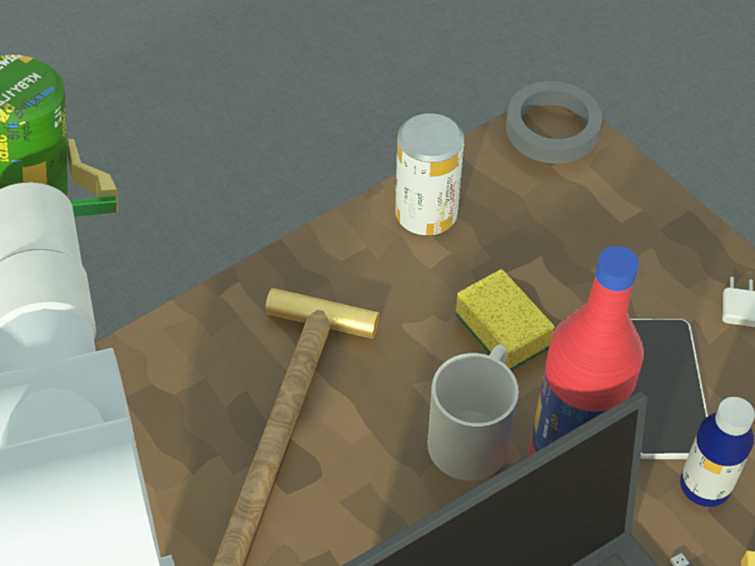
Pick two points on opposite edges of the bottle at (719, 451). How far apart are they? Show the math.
Actual size ≈ 4.6 cm
Endpoints: (693, 440), (745, 462)
Size in pixels = √((745 - 693)² + (462 - 440)²) = 56 px
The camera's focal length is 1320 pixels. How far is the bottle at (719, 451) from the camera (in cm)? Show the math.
Depth = focal length × actual size / size in pixels = 1320 × 4.6 / 56 = 108.4 cm
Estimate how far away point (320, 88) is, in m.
2.461
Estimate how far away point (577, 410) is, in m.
1.086
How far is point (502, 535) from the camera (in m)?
1.034
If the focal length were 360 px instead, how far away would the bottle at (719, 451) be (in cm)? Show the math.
Depth = focal length × actual size / size in pixels = 360 × 4.6 / 56 = 29.6 cm
